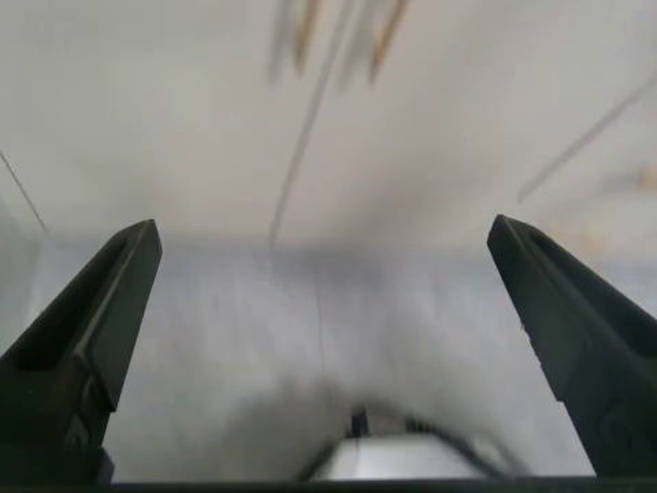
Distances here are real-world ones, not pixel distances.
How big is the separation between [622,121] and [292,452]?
76.1cm

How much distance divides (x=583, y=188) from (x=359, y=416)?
560 millimetres

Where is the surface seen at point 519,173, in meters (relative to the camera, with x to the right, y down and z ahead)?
(0.309, -0.119, 0.759)

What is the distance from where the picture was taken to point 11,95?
1.617 ft

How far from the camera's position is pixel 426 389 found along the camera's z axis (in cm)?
96.1

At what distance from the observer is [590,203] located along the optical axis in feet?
2.885

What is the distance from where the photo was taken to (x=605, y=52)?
55.2cm

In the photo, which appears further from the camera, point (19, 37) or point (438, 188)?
point (438, 188)

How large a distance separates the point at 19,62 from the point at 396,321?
82.5 centimetres

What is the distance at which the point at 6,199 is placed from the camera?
25.94 inches

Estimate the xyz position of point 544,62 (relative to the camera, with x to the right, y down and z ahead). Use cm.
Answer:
(25.4, -21.8, 55.3)

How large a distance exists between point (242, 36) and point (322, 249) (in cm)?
63.3

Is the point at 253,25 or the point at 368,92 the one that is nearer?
the point at 253,25

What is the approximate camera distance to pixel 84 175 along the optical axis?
24.97 inches

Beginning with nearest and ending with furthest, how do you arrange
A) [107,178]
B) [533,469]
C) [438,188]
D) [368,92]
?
[368,92]
[107,178]
[438,188]
[533,469]

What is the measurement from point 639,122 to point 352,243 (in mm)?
495

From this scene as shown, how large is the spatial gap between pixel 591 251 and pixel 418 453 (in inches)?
28.15

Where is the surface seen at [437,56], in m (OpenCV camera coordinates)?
(0.122, -0.216, 0.524)

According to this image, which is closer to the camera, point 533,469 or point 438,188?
point 438,188

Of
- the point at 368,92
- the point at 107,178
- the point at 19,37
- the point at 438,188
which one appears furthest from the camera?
the point at 438,188

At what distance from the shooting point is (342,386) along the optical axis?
914 mm

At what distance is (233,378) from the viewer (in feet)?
2.818

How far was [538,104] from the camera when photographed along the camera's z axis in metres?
0.618
